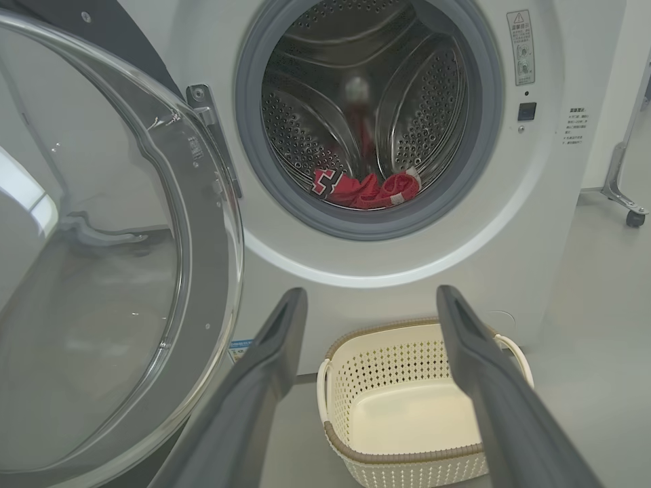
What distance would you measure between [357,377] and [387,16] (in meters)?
0.635

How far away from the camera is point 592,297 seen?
738mm

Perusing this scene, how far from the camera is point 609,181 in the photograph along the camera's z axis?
96.3cm

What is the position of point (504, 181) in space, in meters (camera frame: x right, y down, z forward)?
(0.235, -0.082, 0.410)

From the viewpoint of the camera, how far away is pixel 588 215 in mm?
1052

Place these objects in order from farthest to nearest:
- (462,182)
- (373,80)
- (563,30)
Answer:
(373,80) > (462,182) > (563,30)

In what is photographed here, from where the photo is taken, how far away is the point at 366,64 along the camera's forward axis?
642 millimetres

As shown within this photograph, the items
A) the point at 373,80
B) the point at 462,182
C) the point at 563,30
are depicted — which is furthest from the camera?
the point at 373,80

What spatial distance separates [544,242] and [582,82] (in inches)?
8.31

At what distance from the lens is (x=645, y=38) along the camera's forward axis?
0.752m

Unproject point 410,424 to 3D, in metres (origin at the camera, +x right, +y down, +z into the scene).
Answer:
(0.138, 0.294, 0.507)

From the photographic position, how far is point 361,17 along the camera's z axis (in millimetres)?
589

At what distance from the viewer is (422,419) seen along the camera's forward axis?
1.685 feet

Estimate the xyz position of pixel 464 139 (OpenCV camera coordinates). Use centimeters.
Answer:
(18.2, -13.7, 42.0)

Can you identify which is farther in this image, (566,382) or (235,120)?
(566,382)

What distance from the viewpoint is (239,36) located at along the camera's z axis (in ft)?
1.135

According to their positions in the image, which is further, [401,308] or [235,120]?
[401,308]

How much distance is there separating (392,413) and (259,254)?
1.114 ft

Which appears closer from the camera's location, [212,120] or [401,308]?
[212,120]

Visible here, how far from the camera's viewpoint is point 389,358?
21.58 inches

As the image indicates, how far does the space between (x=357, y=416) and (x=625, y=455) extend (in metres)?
0.446

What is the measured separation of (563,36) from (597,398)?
0.605 metres

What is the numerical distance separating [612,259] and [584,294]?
23.5 cm
